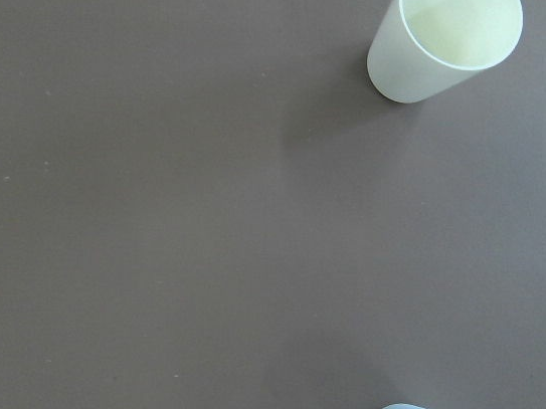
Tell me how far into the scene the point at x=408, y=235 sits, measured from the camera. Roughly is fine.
13 in
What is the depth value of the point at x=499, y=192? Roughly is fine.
14 in
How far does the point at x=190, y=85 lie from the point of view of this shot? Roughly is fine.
13 in
